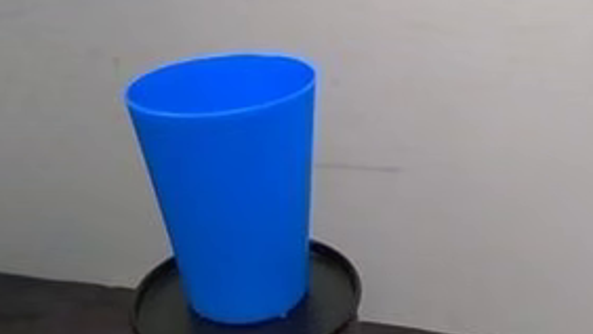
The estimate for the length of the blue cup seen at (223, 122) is 9.4 centimetres.
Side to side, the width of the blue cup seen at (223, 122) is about 5.1 centimetres.
